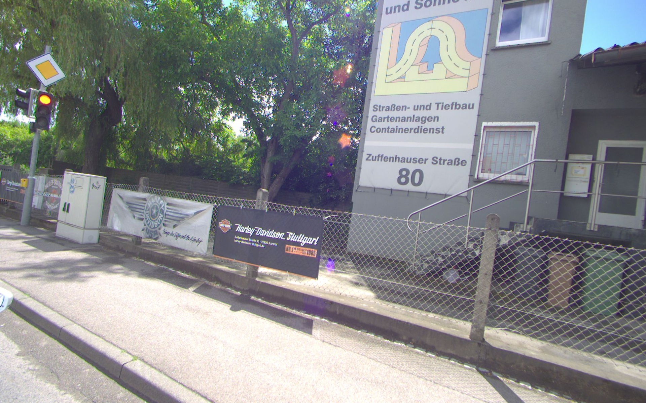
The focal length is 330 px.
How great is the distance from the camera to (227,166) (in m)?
18.0

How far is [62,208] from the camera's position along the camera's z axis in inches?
280

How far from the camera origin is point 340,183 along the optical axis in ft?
59.3

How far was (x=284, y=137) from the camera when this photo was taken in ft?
46.2

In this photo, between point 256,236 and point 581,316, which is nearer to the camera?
point 256,236

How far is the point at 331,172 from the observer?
17.7 metres

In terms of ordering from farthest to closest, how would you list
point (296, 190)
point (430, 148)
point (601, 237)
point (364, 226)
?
point (296, 190) → point (364, 226) → point (430, 148) → point (601, 237)

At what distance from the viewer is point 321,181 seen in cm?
1693

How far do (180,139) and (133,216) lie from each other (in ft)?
50.5

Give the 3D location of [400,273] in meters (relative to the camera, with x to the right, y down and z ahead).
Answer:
(1.66, 1.33, 7.26)

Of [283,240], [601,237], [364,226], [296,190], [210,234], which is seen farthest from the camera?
[296,190]

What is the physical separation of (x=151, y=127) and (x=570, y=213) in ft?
52.5

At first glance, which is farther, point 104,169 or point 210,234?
point 104,169

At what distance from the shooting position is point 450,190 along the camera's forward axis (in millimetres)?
8597

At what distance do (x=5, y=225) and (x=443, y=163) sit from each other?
10.9m

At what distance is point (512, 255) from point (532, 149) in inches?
229

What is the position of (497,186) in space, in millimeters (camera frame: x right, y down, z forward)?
(4212, -554, 8072)

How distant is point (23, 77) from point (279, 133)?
1143 centimetres

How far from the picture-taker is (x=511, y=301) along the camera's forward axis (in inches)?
232

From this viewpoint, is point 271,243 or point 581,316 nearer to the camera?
point 271,243

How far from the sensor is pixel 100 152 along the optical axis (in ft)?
63.3

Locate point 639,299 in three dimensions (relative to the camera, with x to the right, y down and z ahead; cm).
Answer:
(518, 142, 546)

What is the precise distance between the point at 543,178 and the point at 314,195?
11.0 meters
